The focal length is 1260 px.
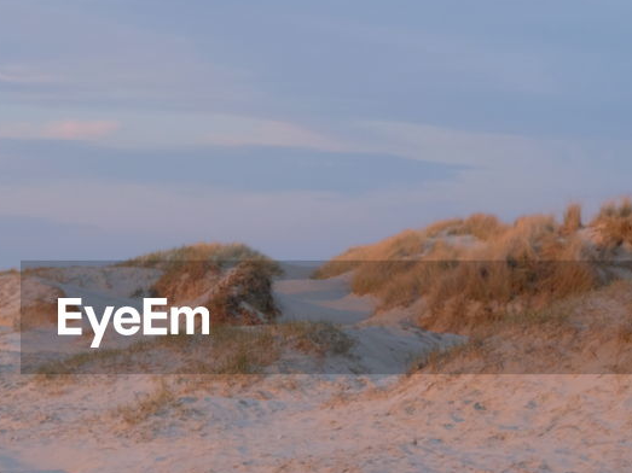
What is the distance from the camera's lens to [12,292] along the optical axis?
1733cm

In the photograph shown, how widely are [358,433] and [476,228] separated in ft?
40.3

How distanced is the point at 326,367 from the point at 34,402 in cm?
275

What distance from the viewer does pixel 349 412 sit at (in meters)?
10.2

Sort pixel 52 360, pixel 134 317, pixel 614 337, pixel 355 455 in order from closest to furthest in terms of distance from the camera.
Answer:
1. pixel 355 455
2. pixel 614 337
3. pixel 52 360
4. pixel 134 317

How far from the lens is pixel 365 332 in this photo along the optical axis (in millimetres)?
13435

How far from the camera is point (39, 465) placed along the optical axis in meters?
9.29

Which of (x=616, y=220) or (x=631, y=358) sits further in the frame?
(x=616, y=220)

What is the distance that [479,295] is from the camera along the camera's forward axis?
16440 mm

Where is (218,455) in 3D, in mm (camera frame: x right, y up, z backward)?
(-707, -1584, -9002)

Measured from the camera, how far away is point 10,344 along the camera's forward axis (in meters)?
15.2

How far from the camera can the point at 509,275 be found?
54.4 ft

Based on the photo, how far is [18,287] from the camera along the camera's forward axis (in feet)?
57.4

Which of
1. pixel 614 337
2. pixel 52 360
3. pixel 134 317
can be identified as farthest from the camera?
pixel 134 317

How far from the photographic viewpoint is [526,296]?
1628 cm

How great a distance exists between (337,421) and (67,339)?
650 cm

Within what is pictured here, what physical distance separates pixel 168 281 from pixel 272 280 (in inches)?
102

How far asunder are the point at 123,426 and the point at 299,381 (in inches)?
72.9

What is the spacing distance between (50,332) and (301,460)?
26.4ft

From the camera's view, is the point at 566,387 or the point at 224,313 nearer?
the point at 566,387

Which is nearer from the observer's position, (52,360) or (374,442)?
(374,442)

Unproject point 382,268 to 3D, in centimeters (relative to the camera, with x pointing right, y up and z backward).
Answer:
(101, -50, -1933)

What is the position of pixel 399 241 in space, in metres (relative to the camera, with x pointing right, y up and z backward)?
(1.43, -0.10, -21.87)
